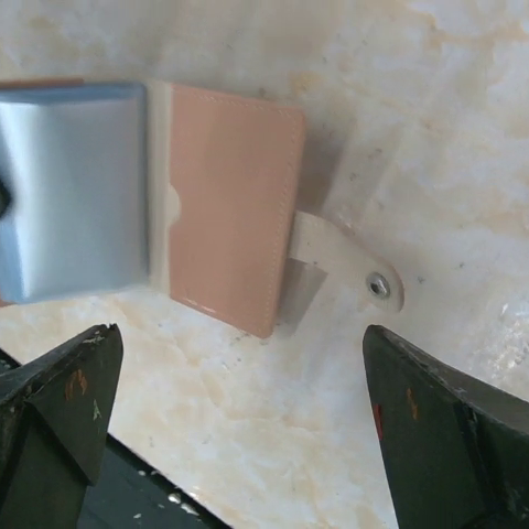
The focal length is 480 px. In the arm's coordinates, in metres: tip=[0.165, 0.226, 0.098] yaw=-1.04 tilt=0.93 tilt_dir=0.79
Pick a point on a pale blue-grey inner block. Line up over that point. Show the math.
Pale blue-grey inner block: at (69, 198)
Spot straight below the gripper: (295, 313)
Offset right in the picture ≈ -0.079 m
Offset up in the picture ≈ 0.049 m
Picture right, in the arm's axes = (cos(yaw), sin(yaw)) = (cos(-1.04), sin(-1.04)) = (0.506, -0.862)
Picture up, in the arm's axes = (-sin(yaw), cos(yaw)) = (0.862, 0.506)
Move = offset right × picture right + offset up × picture up = -0.079 × (0.506, -0.862) + 0.049 × (0.862, 0.506) = (0.002, 0.093) m
New position = tip + move = (0.165, 0.226) + (0.002, 0.093) = (0.167, 0.319) m
Length of the move = √(0.002² + 0.093²) = 0.093 m
Lined up before moving (within 0.02 m)? 0.093 ≥ 0.02, so no
